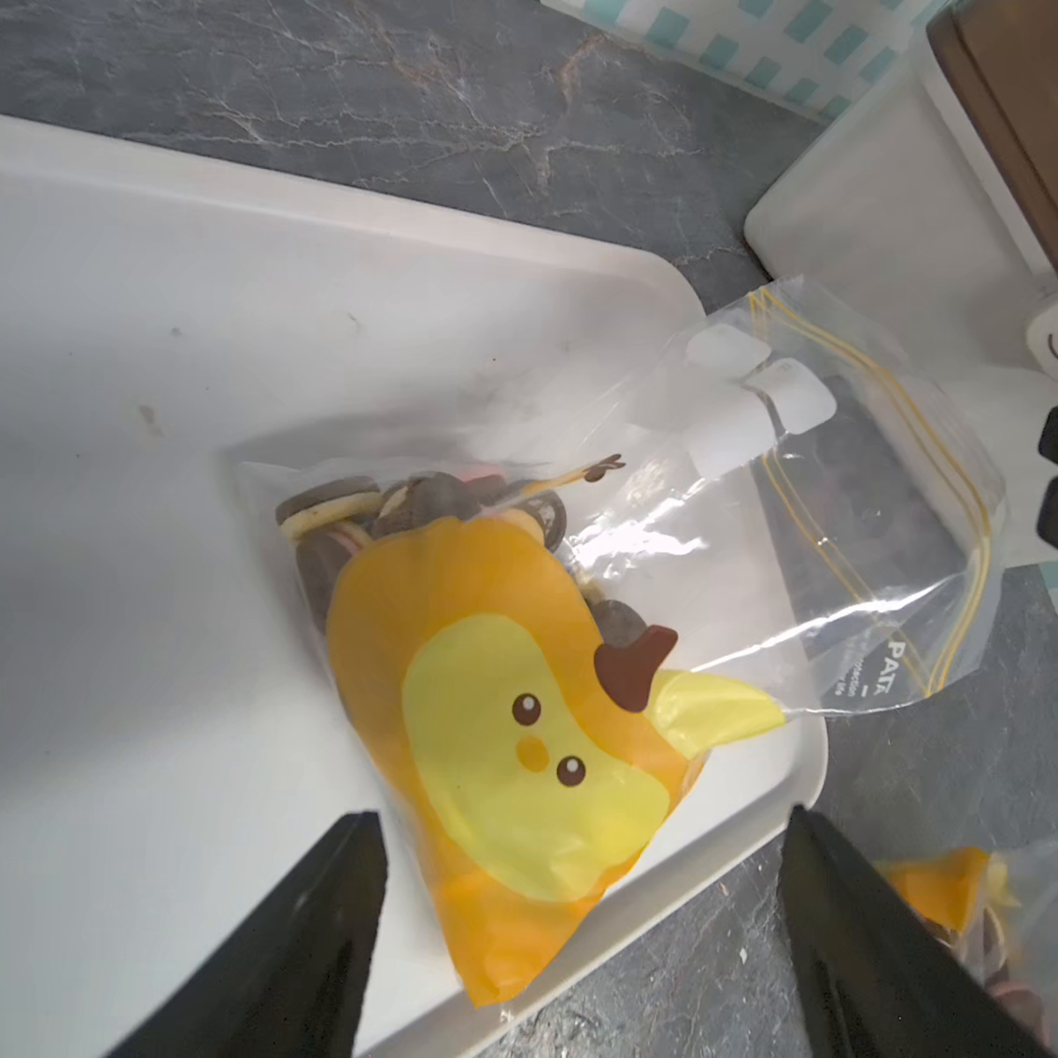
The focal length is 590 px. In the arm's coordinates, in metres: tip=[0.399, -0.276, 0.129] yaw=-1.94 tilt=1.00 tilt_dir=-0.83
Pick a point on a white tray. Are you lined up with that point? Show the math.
White tray: pixel (43, 751)
Where the gripper would land if it went straight down: (404, 817)
Error right in the picture: about -0.081 m
Error up in the picture: about 0.015 m
Picture right, in the arm's axes = (cos(yaw), sin(yaw)) = (cos(-1.94), sin(-1.94)) = (-0.361, -0.933)
Picture up, in the arm's axes = (-sin(yaw), cos(yaw)) = (0.933, -0.361)
Move = error right * picture right + error up * picture up = -0.081 * (-0.361, -0.933) + 0.015 * (0.933, -0.361) = (0.043, 0.070) m
New position = tip + move = (0.399, -0.276) + (0.043, 0.070) = (0.442, -0.206) m
Distance to move = sqrt(0.043^2 + 0.070^2) = 0.082 m
Lined up (within 0.02 m)? 0.082 >= 0.02, so no
